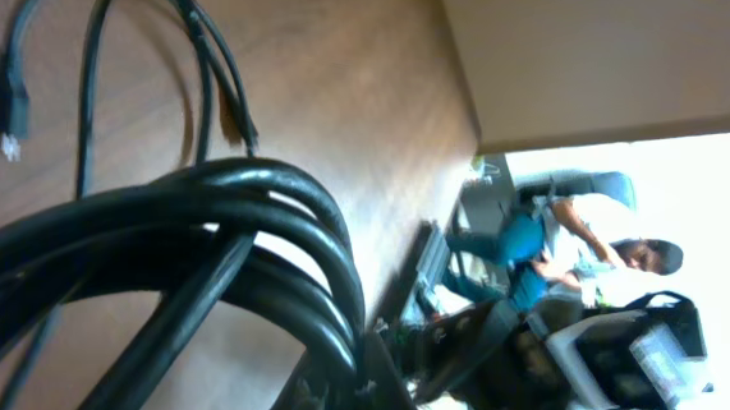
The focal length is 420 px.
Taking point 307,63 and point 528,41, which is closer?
point 307,63

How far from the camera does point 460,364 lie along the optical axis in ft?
0.77

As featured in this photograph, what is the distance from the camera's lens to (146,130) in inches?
10.85

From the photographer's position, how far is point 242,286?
0.08m

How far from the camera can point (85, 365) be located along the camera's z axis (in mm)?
234

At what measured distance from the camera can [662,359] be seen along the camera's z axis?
21.8 centimetres

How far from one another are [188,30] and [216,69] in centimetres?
3.4

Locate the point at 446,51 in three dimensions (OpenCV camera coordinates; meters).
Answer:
(0.144, -0.272, 0.739)

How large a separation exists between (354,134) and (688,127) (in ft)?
1.96

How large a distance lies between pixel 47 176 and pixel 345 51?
0.34 m

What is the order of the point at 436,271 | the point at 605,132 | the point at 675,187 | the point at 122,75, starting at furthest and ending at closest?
the point at 675,187 → the point at 605,132 → the point at 436,271 → the point at 122,75

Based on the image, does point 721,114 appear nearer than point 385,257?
No

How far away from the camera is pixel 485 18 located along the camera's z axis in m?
0.74

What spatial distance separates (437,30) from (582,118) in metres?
0.31

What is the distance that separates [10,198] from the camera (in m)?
0.21

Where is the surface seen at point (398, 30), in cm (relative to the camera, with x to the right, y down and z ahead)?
(4.7, -24.9, 59.3)

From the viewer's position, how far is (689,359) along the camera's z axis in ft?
0.72

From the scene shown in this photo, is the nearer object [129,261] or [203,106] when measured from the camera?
[129,261]

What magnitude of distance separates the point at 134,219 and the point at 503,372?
0.26m

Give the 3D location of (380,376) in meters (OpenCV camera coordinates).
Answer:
(0.003, 0.029, 0.071)

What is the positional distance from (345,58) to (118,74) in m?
0.27

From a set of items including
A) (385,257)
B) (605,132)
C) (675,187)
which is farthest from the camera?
(675,187)

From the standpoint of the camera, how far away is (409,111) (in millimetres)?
602
